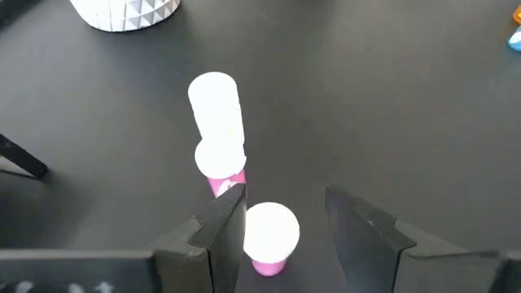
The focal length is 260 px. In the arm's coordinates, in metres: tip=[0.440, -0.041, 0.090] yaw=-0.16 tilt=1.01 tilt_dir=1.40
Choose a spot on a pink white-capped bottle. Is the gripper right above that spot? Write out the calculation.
Pink white-capped bottle: pixel (269, 237)
Where the gripper would land: (283, 212)
Gap right in the picture ≈ -0.006 m
Gap up in the picture ≈ -0.011 m
Picture right, in the arm's axes = (cos(yaw), sin(yaw)) = (cos(-0.16), sin(-0.16)) = (0.987, -0.159)
Picture up, in the arm's axes = (-sin(yaw), cos(yaw)) = (0.159, 0.987)
Move = gap right * picture right + gap up * picture up = -0.006 * (0.987, -0.159) + (-0.011) * (0.159, 0.987) = (-0.008, -0.010) m
Goal = tip + move = (0.440, -0.041) + (-0.008, -0.010) = (0.432, -0.051) m
Distance to move = sqrt((-0.008)^2 + (-0.010)^2) = 0.013 m
Lined up (within 0.02 m)? 0.013 < 0.02, so yes
